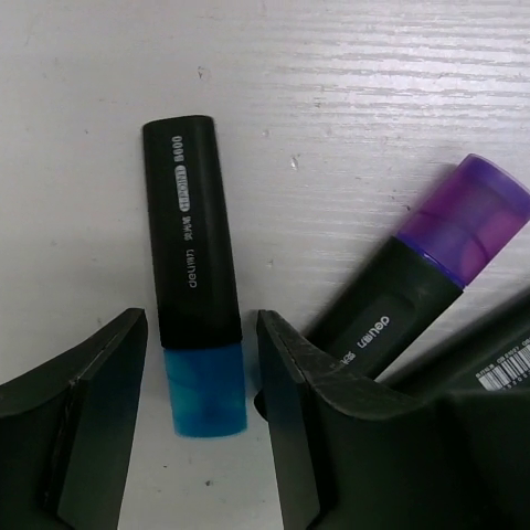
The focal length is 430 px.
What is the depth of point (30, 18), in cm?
14.6
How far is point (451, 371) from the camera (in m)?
0.133
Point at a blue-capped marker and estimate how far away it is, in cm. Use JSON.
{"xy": [189, 254], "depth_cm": 13.7}
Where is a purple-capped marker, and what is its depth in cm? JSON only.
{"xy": [446, 254], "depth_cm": 12.4}
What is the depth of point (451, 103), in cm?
13.2
